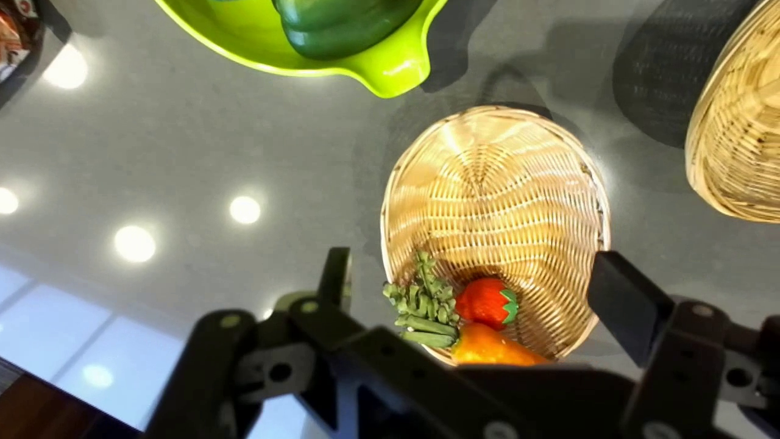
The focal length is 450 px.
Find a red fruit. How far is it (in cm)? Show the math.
Pixel: (484, 303)
Edge pixels: (461, 292), (517, 312)
Size in pixels = sqrt((517 - 461)^2 + (312 - 292)^2) = 59 px
Physical size ≈ 4.7 cm
Distance from the camera = focal length * physical size / size in pixels = 450 * 4.7 / 59 = 35.8 cm
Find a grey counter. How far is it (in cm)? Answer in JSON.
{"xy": [183, 152], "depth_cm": 36.7}
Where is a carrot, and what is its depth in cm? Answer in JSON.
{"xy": [490, 346], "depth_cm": 33.4}
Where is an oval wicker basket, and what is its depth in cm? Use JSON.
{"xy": [488, 183], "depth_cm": 35.1}
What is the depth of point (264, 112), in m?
0.347
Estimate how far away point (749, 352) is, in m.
0.110
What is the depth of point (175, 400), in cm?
8.2
